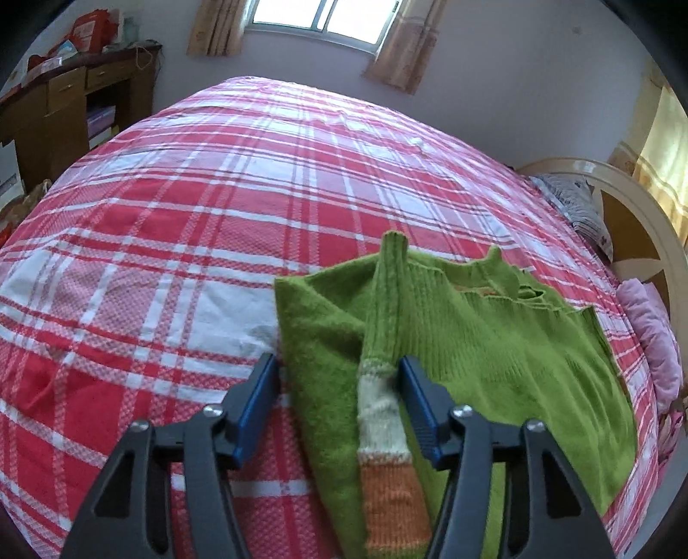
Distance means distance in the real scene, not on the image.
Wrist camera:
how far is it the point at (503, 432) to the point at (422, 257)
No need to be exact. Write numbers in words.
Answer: Fourteen centimetres
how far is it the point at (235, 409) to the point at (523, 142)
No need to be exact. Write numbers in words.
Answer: Two hundred thirty-three centimetres
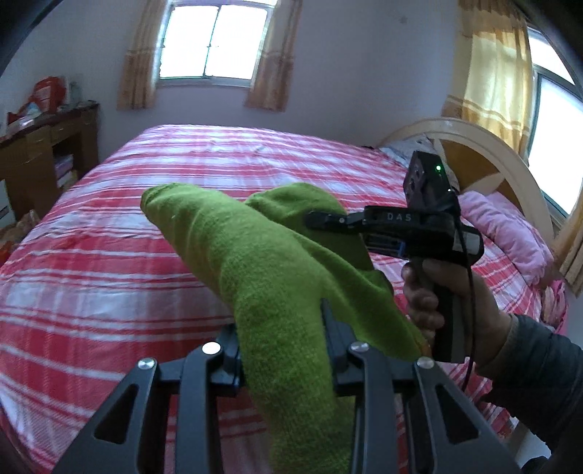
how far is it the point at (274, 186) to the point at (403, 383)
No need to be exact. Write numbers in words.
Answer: Fifty centimetres
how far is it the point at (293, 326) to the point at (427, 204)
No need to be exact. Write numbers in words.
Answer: Nineteen centimetres
